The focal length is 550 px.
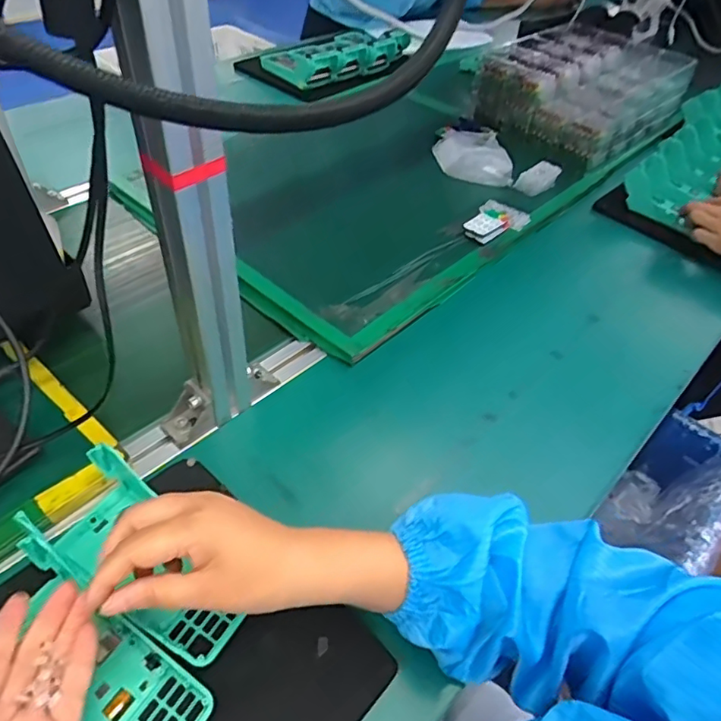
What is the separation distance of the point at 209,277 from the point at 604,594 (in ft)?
1.122

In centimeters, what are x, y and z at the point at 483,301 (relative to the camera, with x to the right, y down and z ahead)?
(14.9, -7.2, 66.9)

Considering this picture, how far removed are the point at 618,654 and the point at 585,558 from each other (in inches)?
2.59

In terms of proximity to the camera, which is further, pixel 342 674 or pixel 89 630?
pixel 342 674

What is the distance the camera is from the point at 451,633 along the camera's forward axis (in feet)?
1.129

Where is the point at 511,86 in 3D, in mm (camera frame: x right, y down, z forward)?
(253, -457, 920)

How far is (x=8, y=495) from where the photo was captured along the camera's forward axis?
45.0 centimetres

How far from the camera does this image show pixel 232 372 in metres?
0.492

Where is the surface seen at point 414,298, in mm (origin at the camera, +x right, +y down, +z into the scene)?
(62, -71, 633)

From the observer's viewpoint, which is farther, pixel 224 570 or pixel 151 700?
pixel 151 700

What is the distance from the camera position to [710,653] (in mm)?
275

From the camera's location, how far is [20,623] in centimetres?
33.5

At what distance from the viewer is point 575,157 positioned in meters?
0.902

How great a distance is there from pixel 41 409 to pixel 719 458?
82.8 centimetres

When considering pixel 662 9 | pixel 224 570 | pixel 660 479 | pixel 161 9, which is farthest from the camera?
pixel 662 9

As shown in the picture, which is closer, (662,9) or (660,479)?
(660,479)

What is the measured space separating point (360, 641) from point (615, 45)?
44.89 inches

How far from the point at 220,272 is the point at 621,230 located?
65.2cm

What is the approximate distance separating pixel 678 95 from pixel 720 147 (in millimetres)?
128

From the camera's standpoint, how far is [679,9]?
4.412 ft

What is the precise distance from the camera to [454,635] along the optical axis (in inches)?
13.50

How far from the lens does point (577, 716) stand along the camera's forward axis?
0.300 m

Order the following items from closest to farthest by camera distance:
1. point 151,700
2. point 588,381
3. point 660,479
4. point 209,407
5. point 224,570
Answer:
point 224,570 < point 151,700 < point 209,407 < point 588,381 < point 660,479
